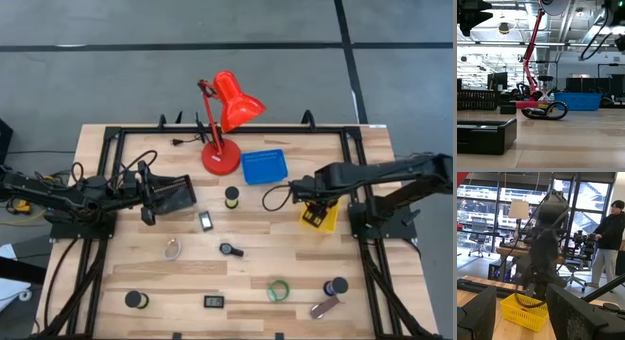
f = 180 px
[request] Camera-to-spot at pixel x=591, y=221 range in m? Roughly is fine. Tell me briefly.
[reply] Estimated at 4.3 metres.
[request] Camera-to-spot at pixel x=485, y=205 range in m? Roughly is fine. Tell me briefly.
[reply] Estimated at 4.6 metres.
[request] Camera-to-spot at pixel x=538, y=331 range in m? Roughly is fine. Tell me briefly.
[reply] Estimated at 0.5 metres.
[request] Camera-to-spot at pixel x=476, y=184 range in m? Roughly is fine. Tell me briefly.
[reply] Estimated at 4.6 metres.
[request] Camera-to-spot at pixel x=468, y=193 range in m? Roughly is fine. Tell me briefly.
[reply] Estimated at 4.6 metres.
